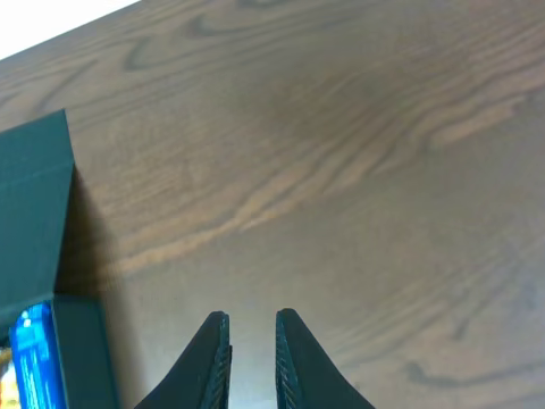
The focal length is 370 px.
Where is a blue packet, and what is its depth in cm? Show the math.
Pixel: (32, 335)
Opposite edges: (14, 361), (58, 354)
Span in pixels = √((58 - 14)² + (361 - 354)²) = 45 px
True span ≈ 3.5 cm
Distance from the camera = focal length · true span / span in pixels = 370 · 3.5 / 45 = 28.8 cm
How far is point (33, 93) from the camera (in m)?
0.476
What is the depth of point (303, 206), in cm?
39.4
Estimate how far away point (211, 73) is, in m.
0.451
